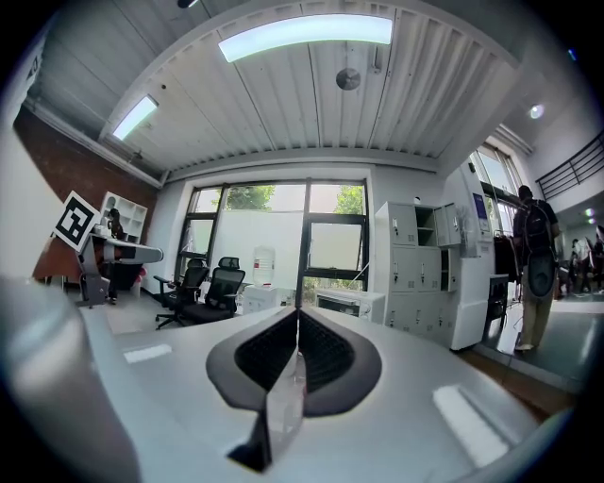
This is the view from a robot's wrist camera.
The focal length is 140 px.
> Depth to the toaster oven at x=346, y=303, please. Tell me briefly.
It's about 0.76 metres away.
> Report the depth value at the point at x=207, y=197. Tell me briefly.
About 2.70 metres.
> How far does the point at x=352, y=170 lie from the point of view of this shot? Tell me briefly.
Roughly 1.91 metres from the viewpoint.
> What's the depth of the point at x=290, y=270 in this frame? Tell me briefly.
2.07 metres or so.
